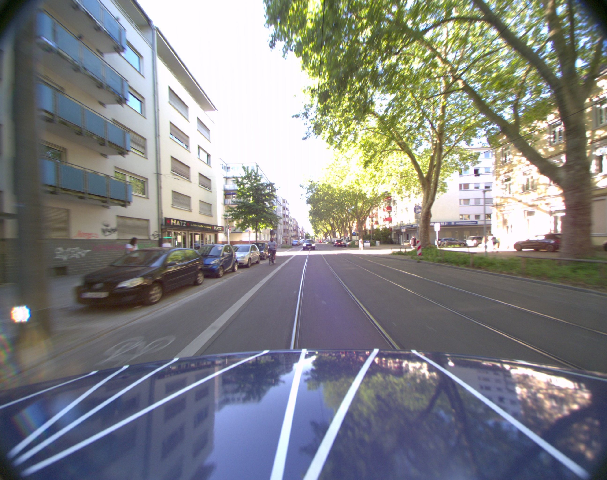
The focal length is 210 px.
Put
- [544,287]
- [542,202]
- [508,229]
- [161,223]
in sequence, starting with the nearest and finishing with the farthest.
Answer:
1. [544,287]
2. [161,223]
3. [542,202]
4. [508,229]

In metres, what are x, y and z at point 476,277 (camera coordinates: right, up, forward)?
(7.45, -1.51, 9.25)

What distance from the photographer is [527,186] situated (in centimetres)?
2115

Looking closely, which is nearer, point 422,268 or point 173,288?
point 173,288

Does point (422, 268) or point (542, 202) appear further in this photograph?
point (542, 202)

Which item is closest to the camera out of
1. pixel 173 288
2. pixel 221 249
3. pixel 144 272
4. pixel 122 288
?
pixel 122 288

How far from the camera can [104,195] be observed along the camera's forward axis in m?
10.1

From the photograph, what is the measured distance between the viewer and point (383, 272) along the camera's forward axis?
10.6 m

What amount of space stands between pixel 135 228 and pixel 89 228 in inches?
114

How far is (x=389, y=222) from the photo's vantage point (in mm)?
58268

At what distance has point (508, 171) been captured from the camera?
74.5 ft

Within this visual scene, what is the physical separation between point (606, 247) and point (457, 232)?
2695cm

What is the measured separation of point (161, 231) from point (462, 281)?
1826cm

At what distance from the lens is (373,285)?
7753mm

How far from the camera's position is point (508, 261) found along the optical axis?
411 inches

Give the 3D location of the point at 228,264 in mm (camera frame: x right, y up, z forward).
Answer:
(-3834, -1127, 10761)

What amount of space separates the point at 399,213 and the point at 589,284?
1894 inches

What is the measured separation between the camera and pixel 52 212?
9.22 meters

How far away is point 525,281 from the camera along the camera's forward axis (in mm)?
7828

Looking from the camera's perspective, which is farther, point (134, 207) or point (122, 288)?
point (134, 207)

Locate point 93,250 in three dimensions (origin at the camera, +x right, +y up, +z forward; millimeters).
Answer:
(-10722, -393, 10807)

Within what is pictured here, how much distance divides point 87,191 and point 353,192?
123ft

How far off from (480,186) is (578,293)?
41.4 meters
